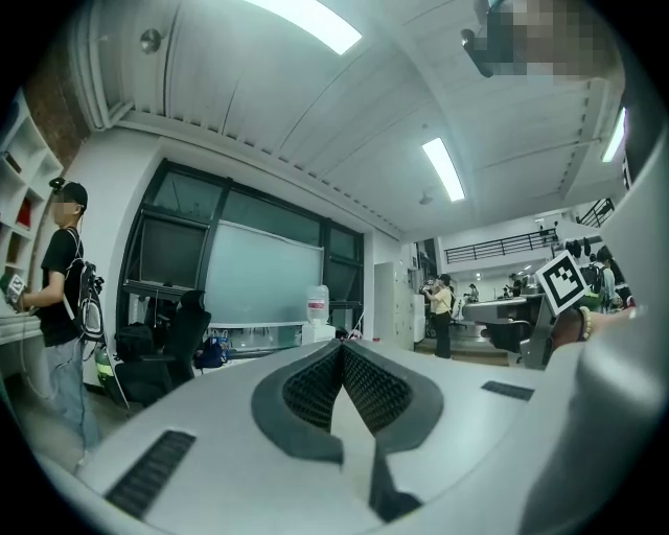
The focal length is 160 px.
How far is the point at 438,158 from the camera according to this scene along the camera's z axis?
3.932 ft

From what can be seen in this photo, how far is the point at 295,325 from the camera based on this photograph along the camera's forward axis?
2.217m

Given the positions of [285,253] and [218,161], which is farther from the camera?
[285,253]

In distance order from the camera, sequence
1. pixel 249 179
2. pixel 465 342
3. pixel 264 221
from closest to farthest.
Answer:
pixel 249 179
pixel 264 221
pixel 465 342

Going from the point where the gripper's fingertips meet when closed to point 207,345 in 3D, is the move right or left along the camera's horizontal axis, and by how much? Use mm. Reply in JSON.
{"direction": "left", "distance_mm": 1363}

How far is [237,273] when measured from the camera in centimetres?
170.7

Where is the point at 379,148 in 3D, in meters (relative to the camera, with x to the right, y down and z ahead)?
(0.510, -1.353, 1.550)

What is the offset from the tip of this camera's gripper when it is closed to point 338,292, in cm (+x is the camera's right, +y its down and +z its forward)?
(3.5, 43.3, 275.3)

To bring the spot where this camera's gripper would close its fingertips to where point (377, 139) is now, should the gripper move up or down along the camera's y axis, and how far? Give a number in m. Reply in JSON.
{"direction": "up", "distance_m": 1.431}

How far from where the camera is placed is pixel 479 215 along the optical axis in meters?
2.453

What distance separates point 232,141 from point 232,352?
97.53 inches

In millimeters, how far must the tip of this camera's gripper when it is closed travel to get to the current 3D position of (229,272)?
1976

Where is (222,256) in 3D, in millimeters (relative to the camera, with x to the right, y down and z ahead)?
(-1315, -105, 1600)

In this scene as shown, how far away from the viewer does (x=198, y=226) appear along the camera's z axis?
136.4cm

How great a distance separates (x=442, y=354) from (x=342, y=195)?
3175 millimetres

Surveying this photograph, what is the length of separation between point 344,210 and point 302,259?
106.8 cm

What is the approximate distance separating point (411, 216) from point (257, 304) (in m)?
3.126

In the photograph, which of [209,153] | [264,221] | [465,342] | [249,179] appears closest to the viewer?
[209,153]

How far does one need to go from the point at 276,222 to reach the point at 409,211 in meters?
2.380

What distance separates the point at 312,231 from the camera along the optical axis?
2613 millimetres

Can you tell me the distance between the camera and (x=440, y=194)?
2.171 m

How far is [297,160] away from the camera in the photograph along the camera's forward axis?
1784mm

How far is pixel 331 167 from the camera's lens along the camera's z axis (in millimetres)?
1910

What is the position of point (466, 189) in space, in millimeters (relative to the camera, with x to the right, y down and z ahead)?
(2027, -1180, 1895)

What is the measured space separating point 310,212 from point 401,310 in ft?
7.444

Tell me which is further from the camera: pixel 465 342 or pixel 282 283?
pixel 465 342

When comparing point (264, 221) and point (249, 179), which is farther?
point (264, 221)
